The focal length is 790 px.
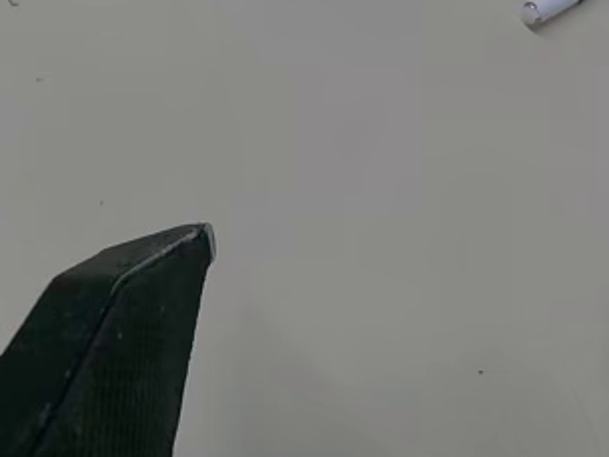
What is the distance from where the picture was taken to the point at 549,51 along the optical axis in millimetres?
184

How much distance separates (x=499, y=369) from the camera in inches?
5.31

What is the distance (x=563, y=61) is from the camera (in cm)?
18.3

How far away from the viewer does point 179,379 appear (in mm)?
94

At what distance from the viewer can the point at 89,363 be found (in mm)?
71

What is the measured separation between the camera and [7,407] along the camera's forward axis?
6.7 centimetres
